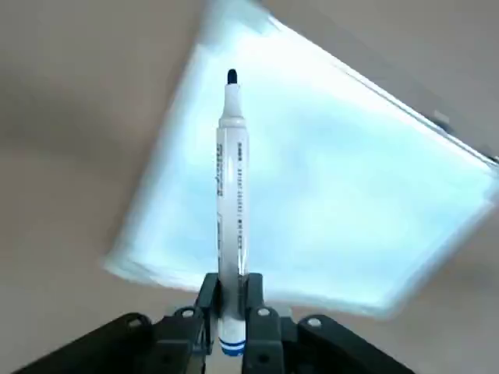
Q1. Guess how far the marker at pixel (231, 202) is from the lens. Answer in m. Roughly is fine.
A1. 0.14m

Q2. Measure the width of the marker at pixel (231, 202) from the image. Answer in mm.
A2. 14mm

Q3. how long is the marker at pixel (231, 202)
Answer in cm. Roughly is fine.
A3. 14cm

